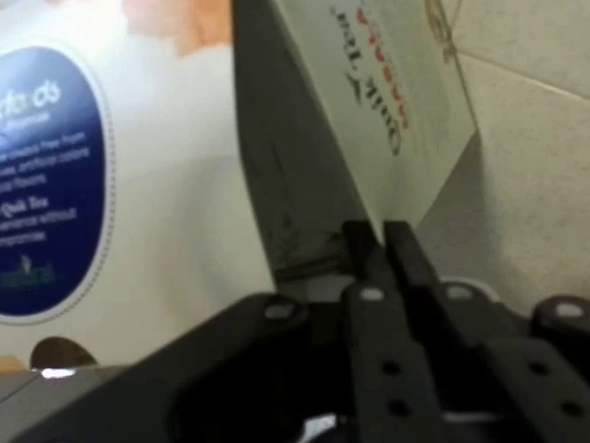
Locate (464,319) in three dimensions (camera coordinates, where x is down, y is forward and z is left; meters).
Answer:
(0.017, 0.122, -0.030)

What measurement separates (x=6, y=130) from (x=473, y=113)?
18.1cm

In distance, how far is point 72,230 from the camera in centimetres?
14.1

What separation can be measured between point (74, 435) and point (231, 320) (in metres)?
0.04

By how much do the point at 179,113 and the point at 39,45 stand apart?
0.151 ft

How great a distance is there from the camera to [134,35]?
135 mm

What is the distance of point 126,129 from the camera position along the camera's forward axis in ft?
0.44

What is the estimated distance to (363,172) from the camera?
15.3cm

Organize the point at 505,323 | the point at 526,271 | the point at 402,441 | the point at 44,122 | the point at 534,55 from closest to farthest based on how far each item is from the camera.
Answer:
the point at 402,441 → the point at 505,323 → the point at 44,122 → the point at 534,55 → the point at 526,271

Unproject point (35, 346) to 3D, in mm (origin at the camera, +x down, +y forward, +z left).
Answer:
(28, 149, 59)

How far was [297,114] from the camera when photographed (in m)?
0.14

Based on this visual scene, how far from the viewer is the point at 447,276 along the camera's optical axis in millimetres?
303

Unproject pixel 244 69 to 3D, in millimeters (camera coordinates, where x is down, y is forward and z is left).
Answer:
(-31, 133, 10)

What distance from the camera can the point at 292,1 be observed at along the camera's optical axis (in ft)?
0.45

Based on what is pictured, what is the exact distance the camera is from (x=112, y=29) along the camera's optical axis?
0.454 ft

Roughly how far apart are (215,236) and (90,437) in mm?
50

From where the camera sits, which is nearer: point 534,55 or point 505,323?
point 505,323

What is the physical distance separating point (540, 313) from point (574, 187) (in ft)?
0.49

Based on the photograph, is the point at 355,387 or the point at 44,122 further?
the point at 44,122

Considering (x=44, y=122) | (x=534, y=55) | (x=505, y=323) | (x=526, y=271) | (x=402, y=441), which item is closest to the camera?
(x=402, y=441)

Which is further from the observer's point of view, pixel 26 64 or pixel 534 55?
pixel 534 55

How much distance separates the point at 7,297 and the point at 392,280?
0.285 feet

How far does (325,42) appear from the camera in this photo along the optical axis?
5.76 inches
